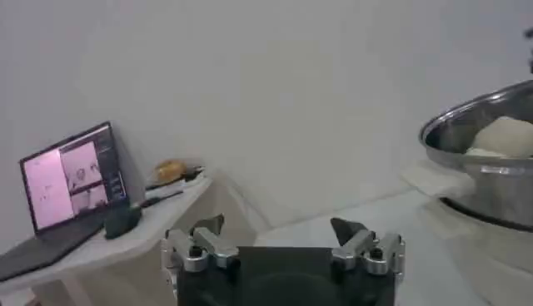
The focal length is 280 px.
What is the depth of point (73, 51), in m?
0.784
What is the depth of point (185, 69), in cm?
72.9
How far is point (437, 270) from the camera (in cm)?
43.8
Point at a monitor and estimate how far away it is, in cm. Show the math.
Position in the image: (71, 173)
Opposite edges: (59, 142), (85, 213)
Span in pixels = sqrt((85 - 59)^2 + (213 - 142)^2) = 76 px
True span ≈ 24.1 cm
Depth = focal length * true span / span in pixels = 280 * 24.1 / 76 = 88.8 cm
